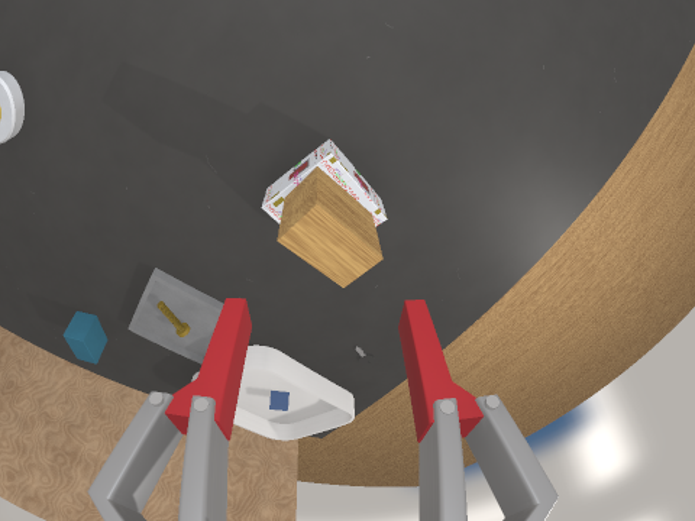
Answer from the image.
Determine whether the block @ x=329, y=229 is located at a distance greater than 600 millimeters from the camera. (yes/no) No.
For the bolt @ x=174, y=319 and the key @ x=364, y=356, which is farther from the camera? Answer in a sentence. Seen from the camera, of the bolt @ x=174, y=319 and the key @ x=364, y=356 the further one is the key.
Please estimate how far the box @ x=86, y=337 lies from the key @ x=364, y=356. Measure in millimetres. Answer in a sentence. The direct distance between the box @ x=86, y=337 and the key @ x=364, y=356 works out to 457 millimeters.
